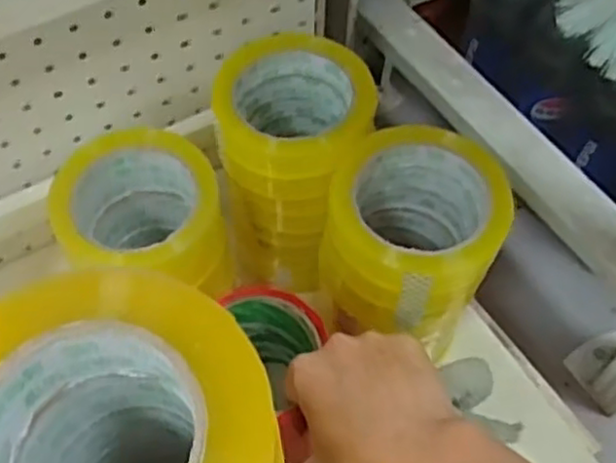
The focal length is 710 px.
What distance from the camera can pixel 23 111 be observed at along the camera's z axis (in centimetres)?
48.3

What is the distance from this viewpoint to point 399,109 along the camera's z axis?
0.882 meters

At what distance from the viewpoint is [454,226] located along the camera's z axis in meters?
0.474

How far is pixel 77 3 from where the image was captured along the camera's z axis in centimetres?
44.6

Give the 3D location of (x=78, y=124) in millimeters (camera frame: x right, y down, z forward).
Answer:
(-172, -80, 522)

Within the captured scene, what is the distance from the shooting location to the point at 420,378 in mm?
395

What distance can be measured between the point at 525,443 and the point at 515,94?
0.366 m

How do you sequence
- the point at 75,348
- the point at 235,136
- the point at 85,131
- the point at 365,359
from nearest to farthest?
the point at 75,348 < the point at 365,359 < the point at 235,136 < the point at 85,131

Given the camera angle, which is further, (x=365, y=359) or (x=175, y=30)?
(x=175, y=30)

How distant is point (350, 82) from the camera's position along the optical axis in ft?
1.534

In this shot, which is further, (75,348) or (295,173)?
(295,173)

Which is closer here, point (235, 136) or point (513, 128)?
point (235, 136)

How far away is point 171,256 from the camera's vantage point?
1.411ft

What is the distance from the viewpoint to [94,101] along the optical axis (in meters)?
0.512

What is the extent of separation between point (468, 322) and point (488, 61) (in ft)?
1.043

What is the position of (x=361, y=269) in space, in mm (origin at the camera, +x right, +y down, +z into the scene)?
(31, 22, 417)

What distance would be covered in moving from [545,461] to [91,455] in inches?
13.49

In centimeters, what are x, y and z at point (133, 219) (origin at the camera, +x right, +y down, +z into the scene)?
(-12.7, -0.9, 51.2)

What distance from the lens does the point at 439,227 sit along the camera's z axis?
0.489 metres

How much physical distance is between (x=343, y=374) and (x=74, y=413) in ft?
0.489

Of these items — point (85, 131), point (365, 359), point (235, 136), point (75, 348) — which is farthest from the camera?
point (85, 131)

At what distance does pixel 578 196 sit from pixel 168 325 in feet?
1.570

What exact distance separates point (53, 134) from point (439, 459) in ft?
1.171
